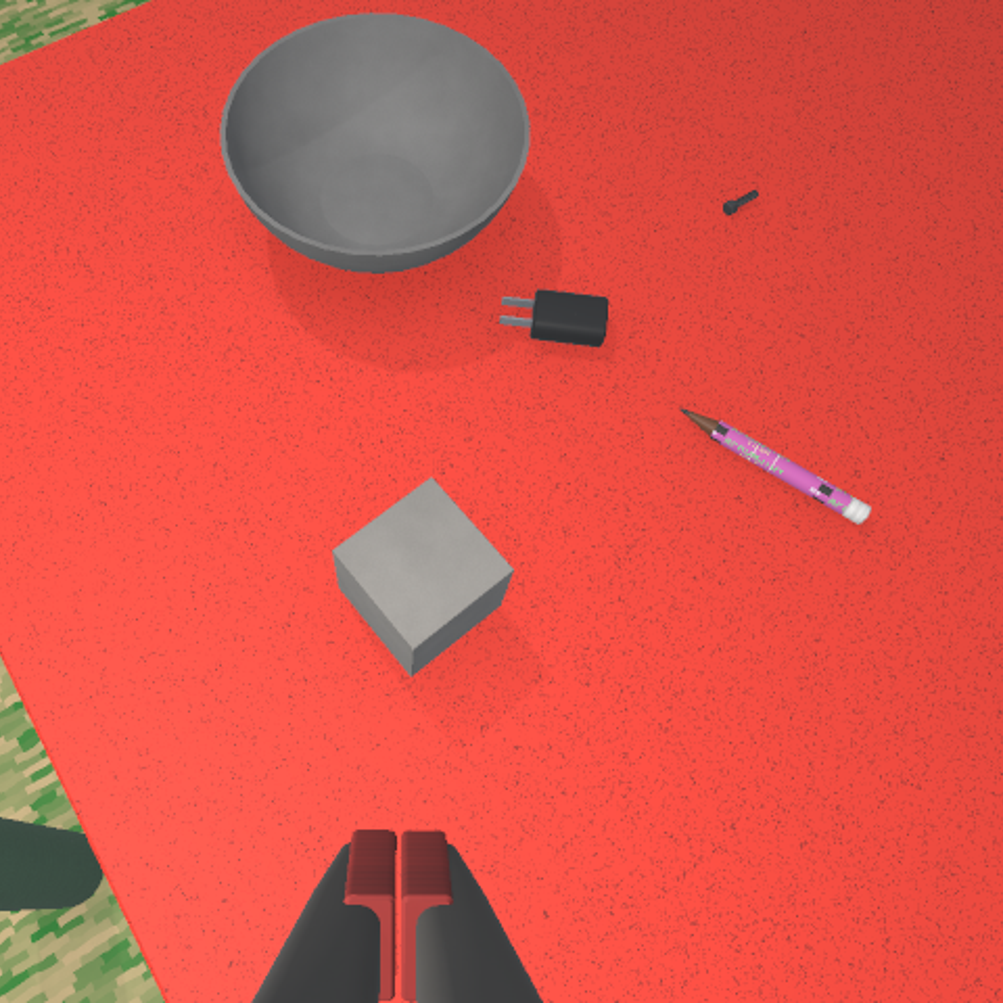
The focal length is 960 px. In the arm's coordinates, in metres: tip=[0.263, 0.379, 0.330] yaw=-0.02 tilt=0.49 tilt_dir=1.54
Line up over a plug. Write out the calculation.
Plug: pixel (563, 316)
Going straight down, the gripper lands at: (395, 886)
Offset right in the picture ≈ 0.090 m
Offset up in the picture ≈ 0.290 m
Picture right, in the arm's axes = (cos(yaw), sin(yaw)) = (cos(-0.02), sin(-0.02)) = (1.000, -0.020)
Picture up, in the arm's axes = (-sin(yaw), cos(yaw)) = (0.020, 1.000)
Move = offset right · picture right + offset up · picture up = 0.090 · (1.000, -0.020) + 0.290 · (0.020, 1.000) = (0.096, 0.288) m
Target = tip + move = (0.263, 0.379) + (0.096, 0.288) = (0.359, 0.667) m
Distance to move = √(0.096² + 0.288²) = 0.304 m
Lined up already (within 0.02 m)? 0.304 ≥ 0.02, so no
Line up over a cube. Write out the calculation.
Cube: pixel (421, 575)
Going straight down, the gripper lands at: (395, 886)
Offset right in the picture ≈ 0.010 m
Offset up in the picture ≈ 0.128 m
Picture right, in the arm's axes = (cos(yaw), sin(yaw)) = (cos(-0.02), sin(-0.02)) = (1.000, -0.020)
Picture up, in the arm's axes = (-sin(yaw), cos(yaw)) = (0.020, 1.000)
Move = offset right · picture right + offset up · picture up = 0.010 · (1.000, -0.020) + 0.128 · (0.020, 1.000) = (0.013, 0.128) m
Target = tip + move = (0.263, 0.379) + (0.013, 0.128) = (0.276, 0.507) m
Distance to move = √(0.013² + 0.128²) = 0.129 m
Lined up already (within 0.02 m)? 0.129 ≥ 0.02, so no
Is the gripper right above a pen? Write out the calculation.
Pen: pixel (782, 469)
Going straight down, the gripper lands at: (395, 886)
Offset right in the picture ≈ 0.201 m
Offset up in the picture ≈ 0.203 m
Picture right, in the arm's axes = (cos(yaw), sin(yaw)) = (cos(-0.02), sin(-0.02)) = (1.000, -0.020)
Picture up, in the arm's axes = (-sin(yaw), cos(yaw)) = (0.020, 1.000)
Move = offset right · picture right + offset up · picture up = 0.201 · (1.000, -0.020) + 0.203 · (0.020, 1.000) = (0.205, 0.199) m
Target = tip + move = (0.263, 0.379) + (0.205, 0.199) = (0.468, 0.578) m
Distance to move = √(0.205² + 0.199²) = 0.286 m
Lined up (within 0.02 m)? 0.286 ≥ 0.02, so no
